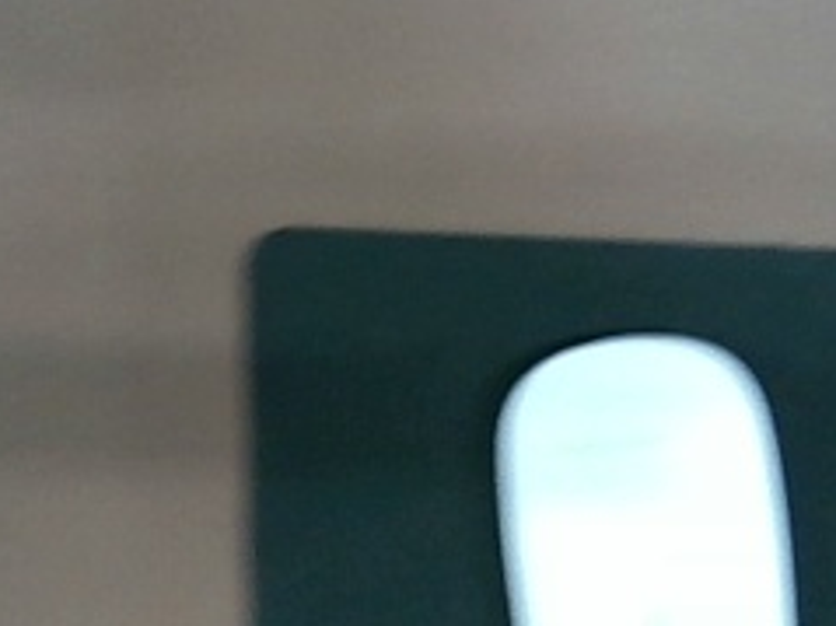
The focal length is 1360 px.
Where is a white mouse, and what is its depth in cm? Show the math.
Location: (645, 505)
Opposite edges: (508, 572), (787, 547)
Apparent size = sqrt((787 - 508)^2 + (572 - 547)^2) = 280 px
Real size ≈ 6.1 cm
Depth = focal length * real size / apparent size = 1360 * 6.1 / 280 = 29.6 cm
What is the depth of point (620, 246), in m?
0.304
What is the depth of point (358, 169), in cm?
30.8
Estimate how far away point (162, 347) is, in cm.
32.5
